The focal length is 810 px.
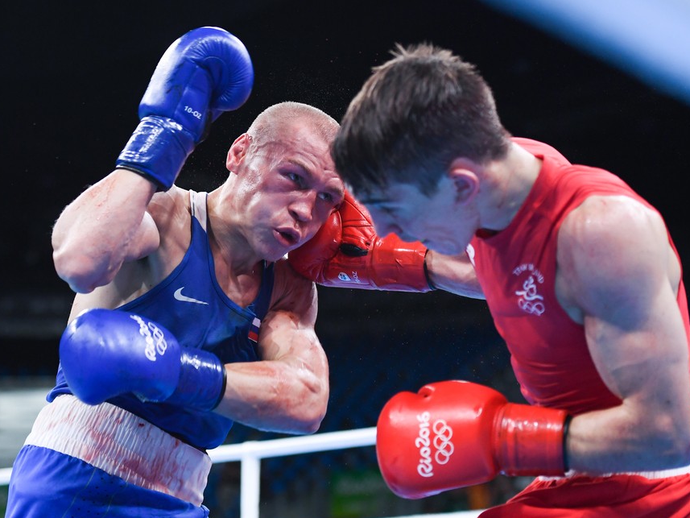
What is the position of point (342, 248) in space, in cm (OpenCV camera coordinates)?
(-1, -3, 248)

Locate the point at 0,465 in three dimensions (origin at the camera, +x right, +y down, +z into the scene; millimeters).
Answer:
(-4600, 2752, 10857)

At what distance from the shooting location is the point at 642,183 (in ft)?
35.0

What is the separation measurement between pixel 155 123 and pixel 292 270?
68 centimetres

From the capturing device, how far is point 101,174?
11096mm

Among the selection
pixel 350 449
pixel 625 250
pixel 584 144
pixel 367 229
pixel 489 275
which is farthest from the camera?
pixel 584 144

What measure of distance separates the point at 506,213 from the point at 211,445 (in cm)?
117

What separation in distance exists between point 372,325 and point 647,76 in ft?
18.7

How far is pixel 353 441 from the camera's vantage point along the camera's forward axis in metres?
3.04

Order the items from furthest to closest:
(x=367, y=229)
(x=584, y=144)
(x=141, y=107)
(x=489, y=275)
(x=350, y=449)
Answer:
(x=584, y=144) > (x=350, y=449) > (x=367, y=229) > (x=141, y=107) > (x=489, y=275)

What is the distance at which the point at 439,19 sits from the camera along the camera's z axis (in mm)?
10369

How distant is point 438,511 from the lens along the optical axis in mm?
7849

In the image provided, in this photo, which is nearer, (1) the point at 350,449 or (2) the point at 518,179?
(2) the point at 518,179

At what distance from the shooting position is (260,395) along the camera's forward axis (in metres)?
2.04

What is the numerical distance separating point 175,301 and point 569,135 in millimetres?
9338

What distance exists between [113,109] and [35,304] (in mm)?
3098

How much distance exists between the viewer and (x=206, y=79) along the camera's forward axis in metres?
2.16

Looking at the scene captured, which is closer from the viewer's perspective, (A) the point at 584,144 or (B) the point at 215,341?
(B) the point at 215,341

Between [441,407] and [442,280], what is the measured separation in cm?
78

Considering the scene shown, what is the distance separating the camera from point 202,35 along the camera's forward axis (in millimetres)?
2192

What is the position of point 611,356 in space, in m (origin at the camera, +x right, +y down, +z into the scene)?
(0.49, 0.18, 1.46)

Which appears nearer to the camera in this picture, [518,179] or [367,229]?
[518,179]

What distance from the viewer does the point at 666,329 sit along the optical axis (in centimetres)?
143
